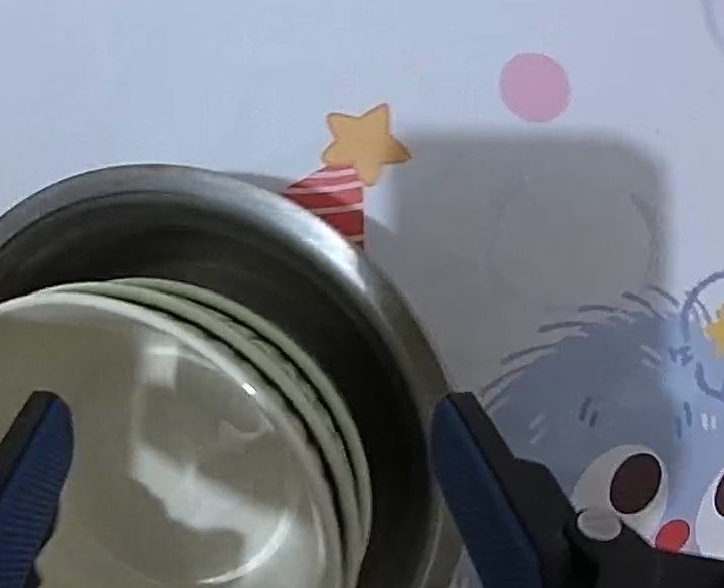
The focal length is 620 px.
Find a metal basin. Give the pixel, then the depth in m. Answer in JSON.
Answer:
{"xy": [376, 317], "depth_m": 0.156}

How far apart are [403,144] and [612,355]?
0.104 meters

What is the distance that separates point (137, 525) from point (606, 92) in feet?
0.699

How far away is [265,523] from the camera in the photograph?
178 millimetres

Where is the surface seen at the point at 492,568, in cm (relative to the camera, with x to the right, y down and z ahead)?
(2.2, 4.3, 8.9)

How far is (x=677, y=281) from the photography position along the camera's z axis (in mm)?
199

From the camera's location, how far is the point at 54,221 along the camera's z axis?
170 mm

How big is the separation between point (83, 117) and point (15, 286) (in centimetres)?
8.0

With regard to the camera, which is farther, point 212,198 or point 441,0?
point 441,0

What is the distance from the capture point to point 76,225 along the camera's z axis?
0.574 feet

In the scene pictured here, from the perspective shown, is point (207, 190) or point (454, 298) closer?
point (207, 190)

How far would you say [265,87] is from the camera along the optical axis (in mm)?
212

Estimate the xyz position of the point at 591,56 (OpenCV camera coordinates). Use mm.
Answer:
(84, -80, 197)

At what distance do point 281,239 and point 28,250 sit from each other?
85 mm

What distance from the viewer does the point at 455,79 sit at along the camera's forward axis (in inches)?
8.02

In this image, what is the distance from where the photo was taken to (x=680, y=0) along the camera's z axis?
0.190 metres

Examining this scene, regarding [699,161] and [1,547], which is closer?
[1,547]

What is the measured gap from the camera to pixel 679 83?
193 mm
